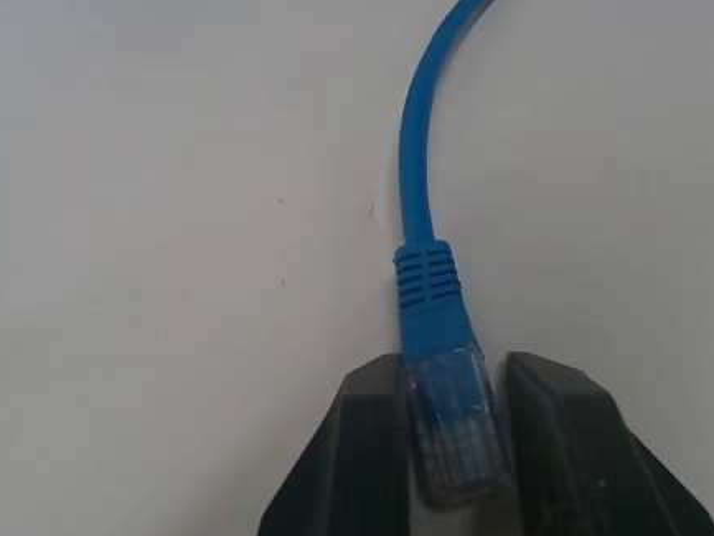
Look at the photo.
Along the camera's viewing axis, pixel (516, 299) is one hundred eight millimetres out.
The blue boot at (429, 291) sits ninety-seven millimetres from the camera.
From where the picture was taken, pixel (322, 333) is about one hundred ten millimetres away.
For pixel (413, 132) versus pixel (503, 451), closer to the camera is pixel (503, 451).
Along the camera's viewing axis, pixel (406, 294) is ninety-eight millimetres out.
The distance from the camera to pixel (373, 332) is one hundred nine millimetres.
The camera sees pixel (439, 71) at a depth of one hundred thirty-four millimetres.
